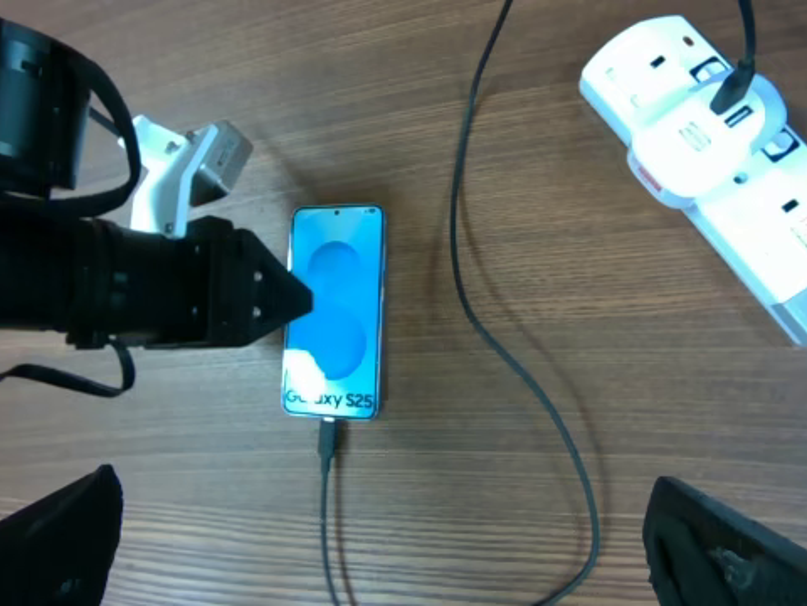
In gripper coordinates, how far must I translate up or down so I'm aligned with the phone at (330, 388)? Move the gripper 13.8 centimetres down.
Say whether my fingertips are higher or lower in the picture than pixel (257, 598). In the picture, the fingertips appear higher than pixel (257, 598).
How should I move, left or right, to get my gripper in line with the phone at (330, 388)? Left, I think.
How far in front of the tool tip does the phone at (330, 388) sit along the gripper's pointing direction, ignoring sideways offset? Looks like 24.4 centimetres.
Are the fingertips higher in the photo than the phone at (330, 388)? No.
